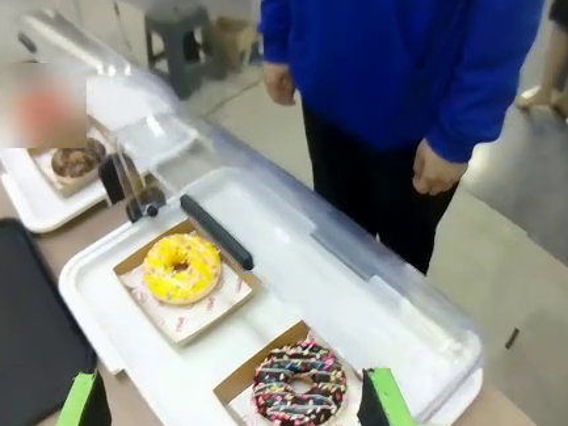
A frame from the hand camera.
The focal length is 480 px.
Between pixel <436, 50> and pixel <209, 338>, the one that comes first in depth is pixel <209, 338>.
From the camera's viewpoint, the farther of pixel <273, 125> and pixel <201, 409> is pixel <273, 125>.
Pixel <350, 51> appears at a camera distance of 72 centimeters.
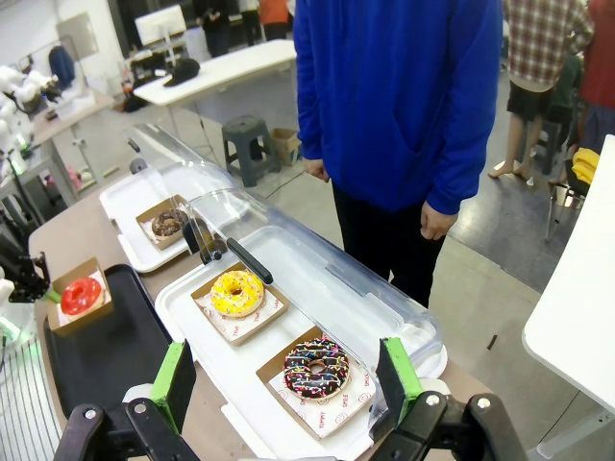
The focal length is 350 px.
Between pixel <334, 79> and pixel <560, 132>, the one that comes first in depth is pixel <334, 79>.
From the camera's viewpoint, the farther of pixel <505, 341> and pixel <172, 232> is pixel <505, 341>.
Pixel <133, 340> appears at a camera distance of 58 centimeters.
